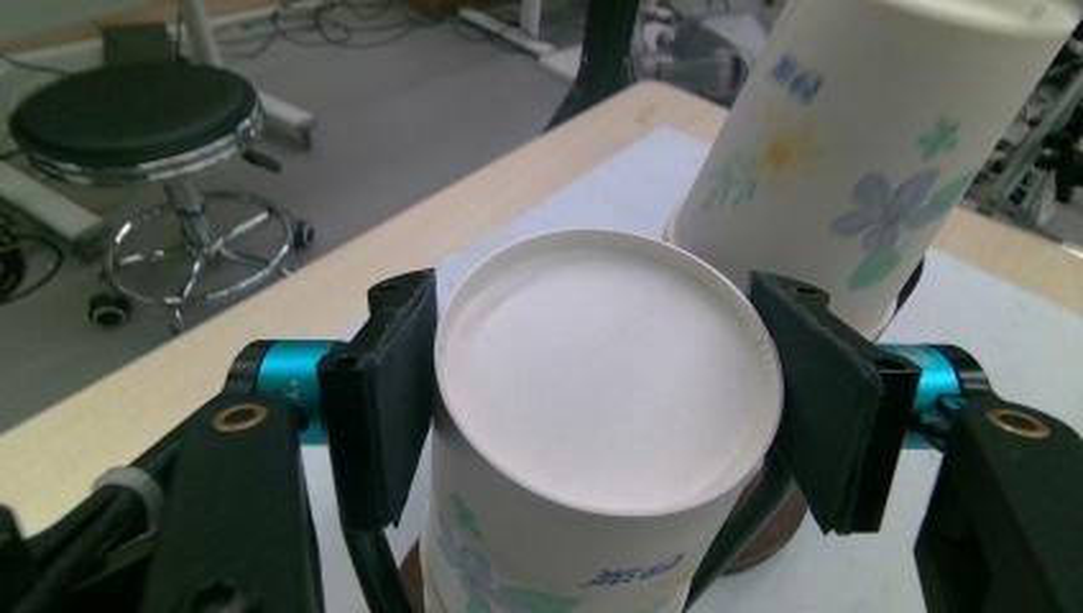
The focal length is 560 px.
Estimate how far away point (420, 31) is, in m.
2.14
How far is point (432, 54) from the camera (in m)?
2.00
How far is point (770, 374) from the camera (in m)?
0.09
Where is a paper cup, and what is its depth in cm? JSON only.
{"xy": [885, 93], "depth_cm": 10.9}
